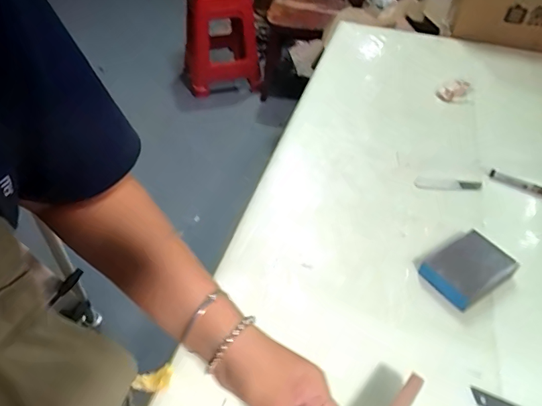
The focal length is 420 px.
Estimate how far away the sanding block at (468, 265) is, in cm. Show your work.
Opposite edges: (436, 290), (496, 245)
True span parallel to the image plane ≈ 9.0 cm
Span in the image = √((496 - 436)² + (290 - 245)²) = 75 px
Distance = focal length × true span / span in the image = 420 × 9.0 / 75 = 50.4 cm
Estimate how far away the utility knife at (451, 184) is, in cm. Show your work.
Opposite edges: (413, 182), (481, 186)
True span parallel to the image plane ≈ 10.2 cm
Span in the image = √((481 - 413)² + (186 - 182)²) = 68 px
Distance = focal length × true span / span in the image = 420 × 10.2 / 68 = 63.0 cm
